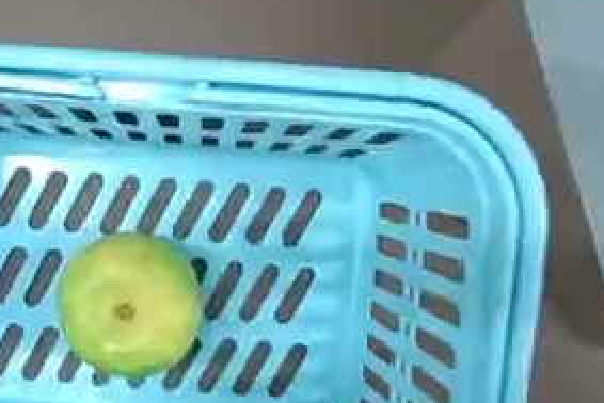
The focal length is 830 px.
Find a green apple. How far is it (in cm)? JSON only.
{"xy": [129, 288], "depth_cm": 44.1}
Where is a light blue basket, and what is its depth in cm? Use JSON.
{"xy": [355, 212], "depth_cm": 49.5}
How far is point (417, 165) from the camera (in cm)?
38.9
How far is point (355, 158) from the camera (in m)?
0.467
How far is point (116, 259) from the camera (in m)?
0.445
